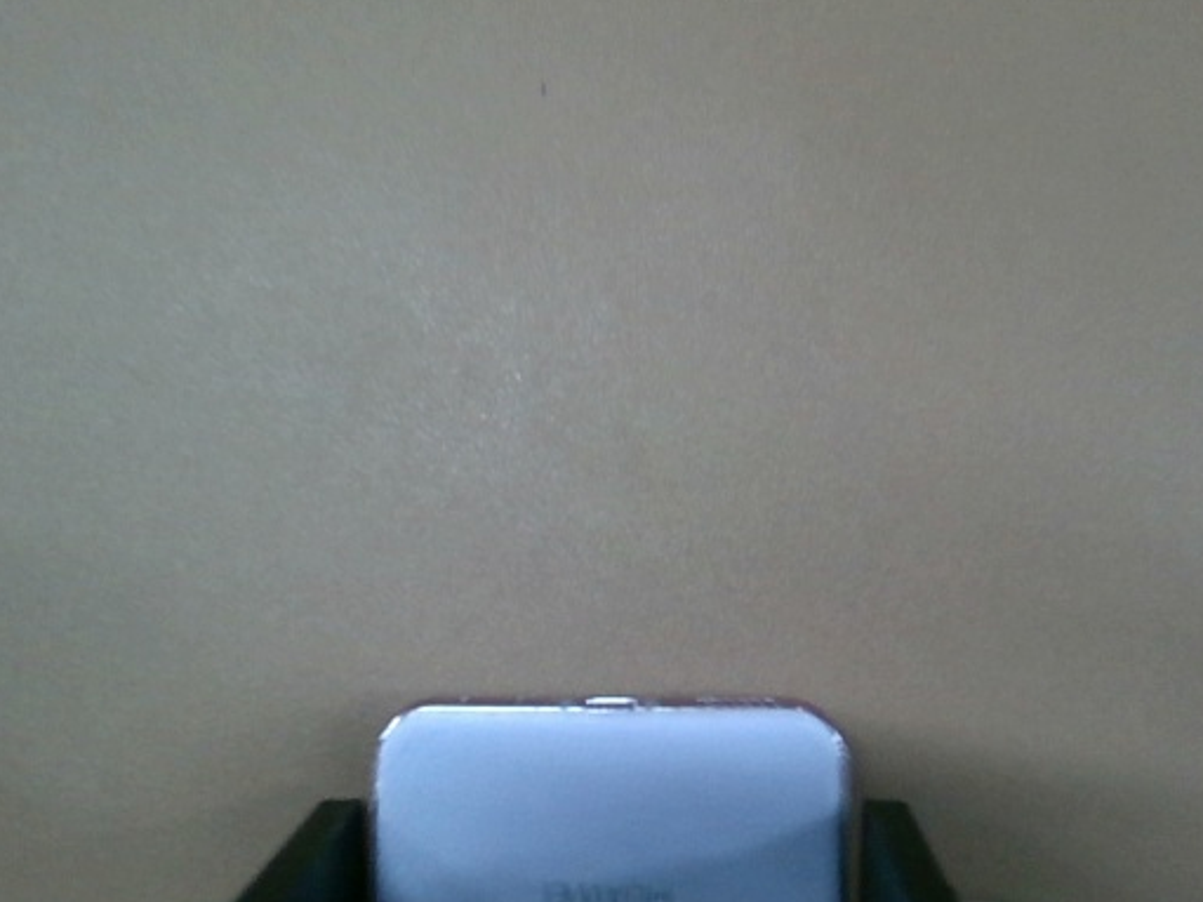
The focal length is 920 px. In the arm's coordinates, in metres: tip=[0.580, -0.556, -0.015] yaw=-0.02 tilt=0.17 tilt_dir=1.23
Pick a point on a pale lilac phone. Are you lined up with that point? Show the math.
Pale lilac phone: at (613, 874)
Spot straight below the gripper: (614, 828)
Offset right in the picture ≈ 0.001 m
Offset up in the picture ≈ 0.006 m (measured in the arm's xy plane; from this camera angle, the point appears below the landing spot)
Picture right, in the arm's axes = (cos(yaw), sin(yaw)) = (cos(-0.02), sin(-0.02)) = (1.000, -0.020)
Picture up, in the arm's axes = (-sin(yaw), cos(yaw)) = (0.020, 1.000)
Move = offset right × picture right + offset up × picture up = 0.001 × (1.000, -0.020) + 0.006 × (0.020, 1.000) = (0.001, 0.006) m
New position = tip + move = (0.580, -0.556) + (0.001, 0.006) = (0.581, -0.550) m
Distance to move = √(0.001² + 0.006²) = 0.006 m
Lined up (within 0.02 m)? 0.006 < 0.02, so yes
